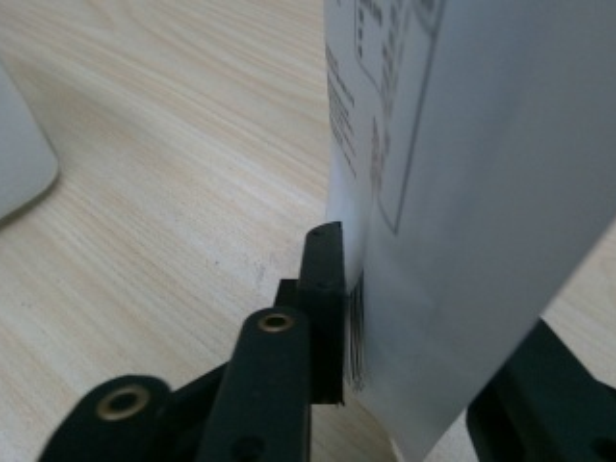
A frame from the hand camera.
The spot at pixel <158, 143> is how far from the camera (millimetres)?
186 millimetres.
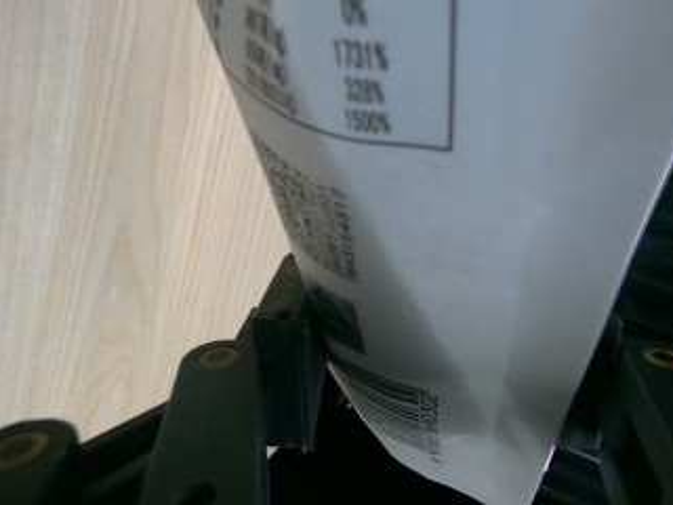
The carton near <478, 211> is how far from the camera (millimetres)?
53 millimetres.
